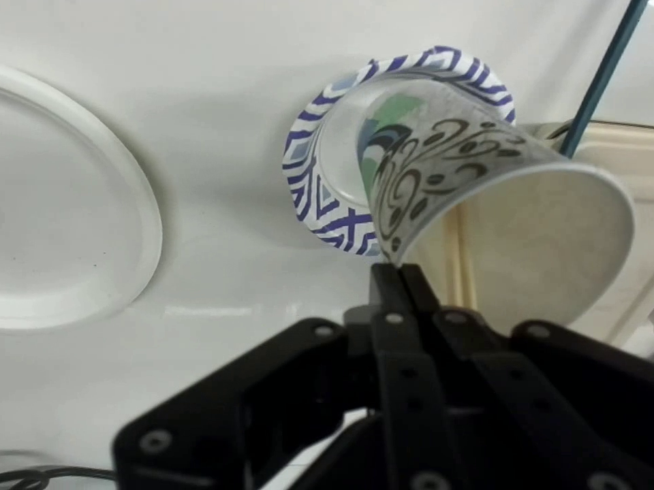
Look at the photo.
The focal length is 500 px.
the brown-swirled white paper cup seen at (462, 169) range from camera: 16.2 cm
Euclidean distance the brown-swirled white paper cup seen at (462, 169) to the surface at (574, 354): 6.9 cm
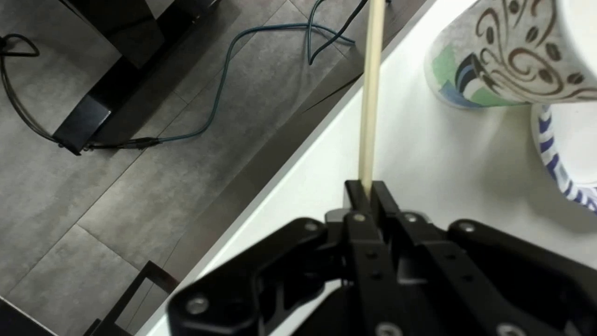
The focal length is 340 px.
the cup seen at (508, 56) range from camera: 16.1 cm
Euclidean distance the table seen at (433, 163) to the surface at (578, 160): 12.2 cm
